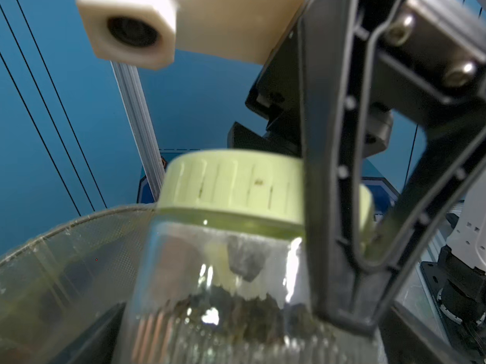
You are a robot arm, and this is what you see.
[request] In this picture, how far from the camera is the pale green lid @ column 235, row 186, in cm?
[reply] 6.8 centimetres
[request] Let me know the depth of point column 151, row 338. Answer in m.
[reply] 0.068 metres
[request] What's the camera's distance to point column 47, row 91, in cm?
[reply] 54.1 centimetres
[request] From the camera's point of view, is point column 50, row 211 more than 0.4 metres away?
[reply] Yes
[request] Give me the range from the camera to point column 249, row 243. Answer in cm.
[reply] 6.7 centimetres
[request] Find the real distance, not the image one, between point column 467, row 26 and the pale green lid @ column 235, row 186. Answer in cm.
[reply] 6.9 centimetres
